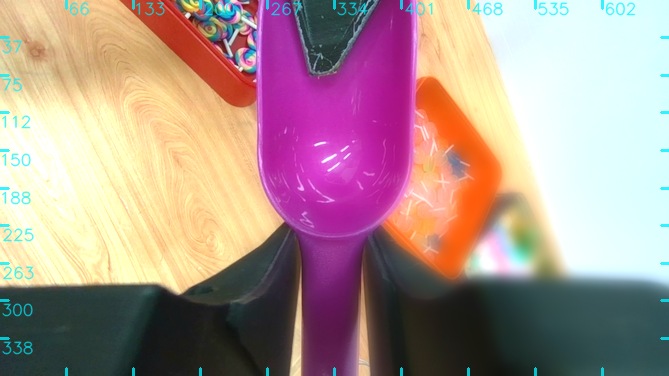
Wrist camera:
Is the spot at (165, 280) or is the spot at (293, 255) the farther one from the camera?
spot at (165, 280)
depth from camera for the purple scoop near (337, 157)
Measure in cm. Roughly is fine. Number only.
13
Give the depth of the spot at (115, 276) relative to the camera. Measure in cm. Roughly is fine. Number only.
27
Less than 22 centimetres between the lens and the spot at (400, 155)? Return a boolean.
True
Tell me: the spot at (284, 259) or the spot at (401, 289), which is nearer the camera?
spot at (401, 289)
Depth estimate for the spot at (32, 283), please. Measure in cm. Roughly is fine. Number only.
24
